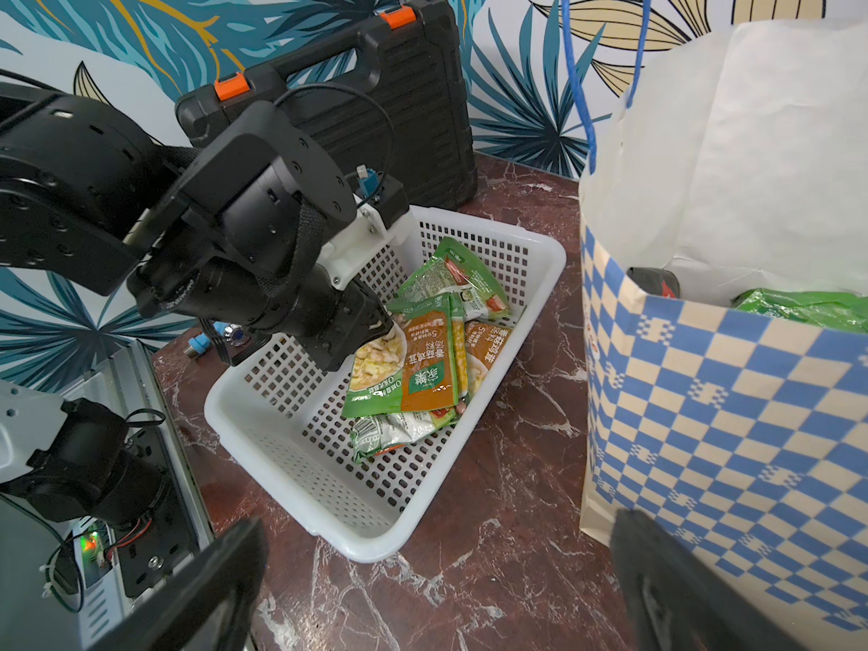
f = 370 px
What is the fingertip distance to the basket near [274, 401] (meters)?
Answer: The gap is 0.397 m.
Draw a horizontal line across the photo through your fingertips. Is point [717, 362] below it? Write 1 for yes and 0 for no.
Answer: 0.
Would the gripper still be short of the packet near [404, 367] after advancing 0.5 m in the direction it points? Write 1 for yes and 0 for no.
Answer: 0
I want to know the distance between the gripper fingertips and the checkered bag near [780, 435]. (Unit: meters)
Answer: Close to 0.139 m.
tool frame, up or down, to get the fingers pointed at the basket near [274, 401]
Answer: Move down.
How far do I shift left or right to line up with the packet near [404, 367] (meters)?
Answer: 0.041 m to the left or so.
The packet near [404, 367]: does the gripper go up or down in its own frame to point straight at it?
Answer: Move down.
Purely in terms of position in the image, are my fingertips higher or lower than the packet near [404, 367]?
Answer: In the image, the fingertips appear lower than the packet near [404, 367].
